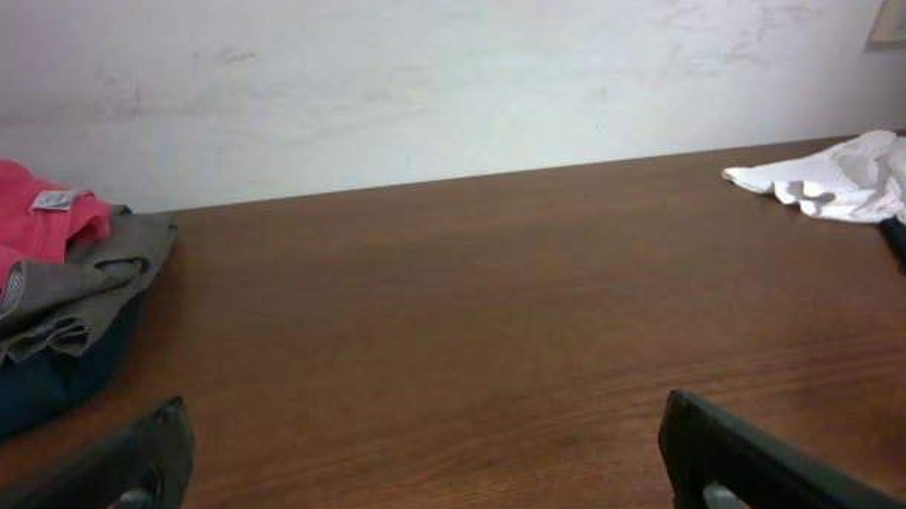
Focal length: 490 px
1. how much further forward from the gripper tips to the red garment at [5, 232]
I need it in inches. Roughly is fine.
9
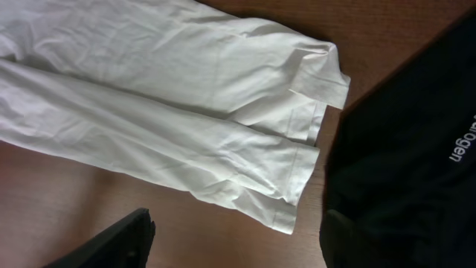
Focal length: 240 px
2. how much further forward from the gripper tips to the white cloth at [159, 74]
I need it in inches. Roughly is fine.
10
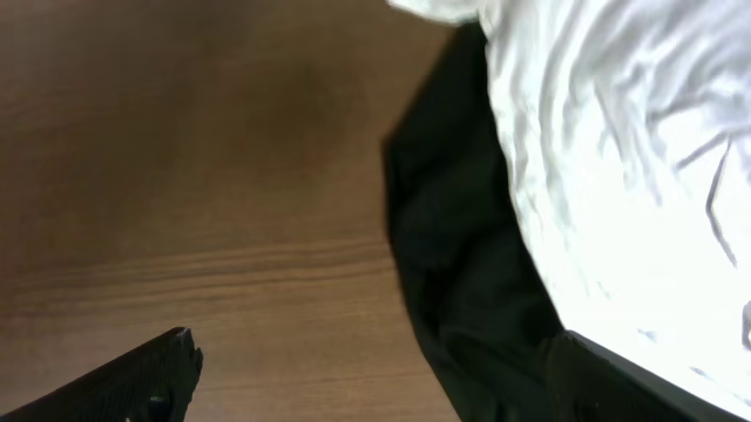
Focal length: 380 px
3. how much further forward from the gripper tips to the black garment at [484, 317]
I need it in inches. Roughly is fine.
5
